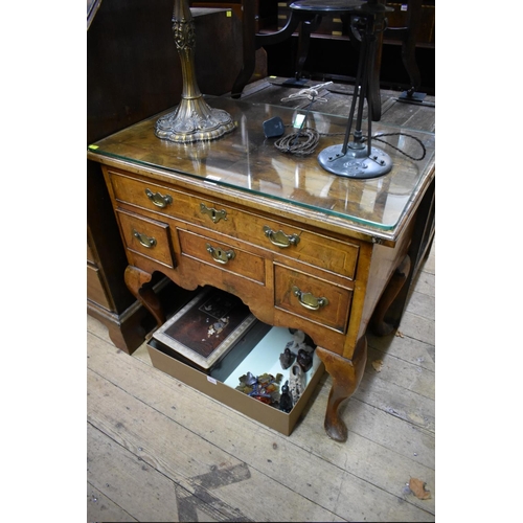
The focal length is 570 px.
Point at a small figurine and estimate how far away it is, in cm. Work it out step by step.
Position in the image: (296, 382)
Opposite edges: (295, 404), (296, 363)
Apparent size = √((296 − 295)² + (404 − 363)²) = 41 px
Physical size ≈ 11.0 cm
Depth = focal length × physical size ÷ apparent size = 570 × 11.0 ÷ 41 = 152.9 cm
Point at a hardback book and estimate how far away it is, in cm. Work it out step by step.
Position in the image: (207, 330)
Opposite edges: (155, 347), (252, 315)
Apparent size = √((252 − 155)² + (347 − 315)²) = 102 px
Physical size ≈ 28.9 cm
Depth = focal length × physical size ÷ apparent size = 570 × 28.9 ÷ 102 = 161.5 cm
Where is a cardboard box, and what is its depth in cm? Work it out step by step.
Position in the image: (252, 365)
Opposite edges: (154, 365), (313, 390)
Apparent size = √((313 − 154)² + (390 − 365)²) = 161 px
Physical size ≈ 44.4 cm
Depth = focal length × physical size ÷ apparent size = 570 × 44.4 ÷ 161 = 157.2 cm
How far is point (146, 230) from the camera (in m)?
1.394
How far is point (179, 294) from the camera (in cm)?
185.7
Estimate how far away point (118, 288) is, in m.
1.599
